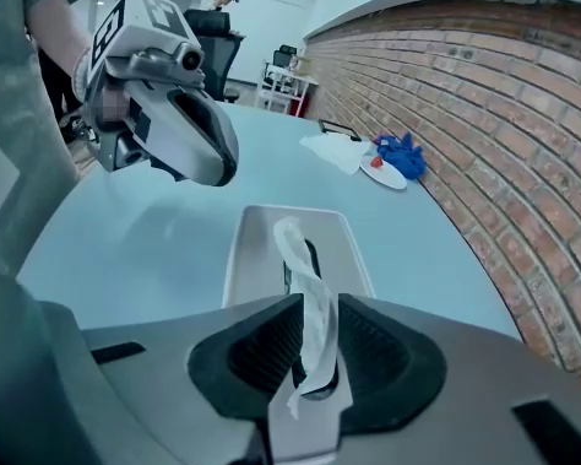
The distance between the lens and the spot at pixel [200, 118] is 14.6 cm.
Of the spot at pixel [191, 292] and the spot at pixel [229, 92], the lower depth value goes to the spot at pixel [191, 292].
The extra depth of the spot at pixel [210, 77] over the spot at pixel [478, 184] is 55.5 cm.
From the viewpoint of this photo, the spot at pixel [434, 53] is 34.9 cm away.
